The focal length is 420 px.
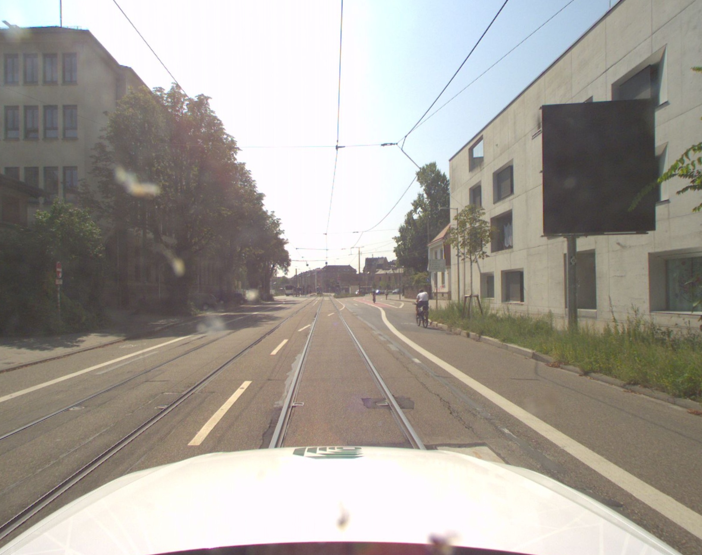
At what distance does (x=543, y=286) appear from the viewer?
76.4 ft

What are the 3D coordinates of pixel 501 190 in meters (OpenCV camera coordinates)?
(10.11, -5.76, 29.40)

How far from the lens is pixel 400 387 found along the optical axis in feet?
21.7

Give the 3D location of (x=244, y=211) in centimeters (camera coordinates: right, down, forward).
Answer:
(-724, -437, 2773)

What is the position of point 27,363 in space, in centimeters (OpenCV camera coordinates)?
(-821, 214, 997)

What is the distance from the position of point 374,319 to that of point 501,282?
11.1 meters

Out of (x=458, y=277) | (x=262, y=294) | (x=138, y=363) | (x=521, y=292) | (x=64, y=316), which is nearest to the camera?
(x=138, y=363)

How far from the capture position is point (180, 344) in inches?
495

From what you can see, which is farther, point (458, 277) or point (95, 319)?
point (458, 277)

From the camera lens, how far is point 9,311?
49.5 ft

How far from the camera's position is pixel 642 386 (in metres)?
6.88

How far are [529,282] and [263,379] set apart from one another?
70.1 ft

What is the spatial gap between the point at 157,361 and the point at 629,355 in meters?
9.34

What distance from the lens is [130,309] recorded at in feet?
106

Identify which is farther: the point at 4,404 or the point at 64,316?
the point at 64,316

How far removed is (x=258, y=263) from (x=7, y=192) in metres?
39.0

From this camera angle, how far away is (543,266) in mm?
23370

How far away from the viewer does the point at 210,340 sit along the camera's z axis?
1325 cm

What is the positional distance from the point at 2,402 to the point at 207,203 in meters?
22.6

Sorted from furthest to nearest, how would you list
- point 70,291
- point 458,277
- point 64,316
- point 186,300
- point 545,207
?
1. point 458,277
2. point 186,300
3. point 70,291
4. point 64,316
5. point 545,207

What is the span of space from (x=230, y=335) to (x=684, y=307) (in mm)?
15737

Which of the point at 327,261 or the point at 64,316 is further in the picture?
the point at 327,261

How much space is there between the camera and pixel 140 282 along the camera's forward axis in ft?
115
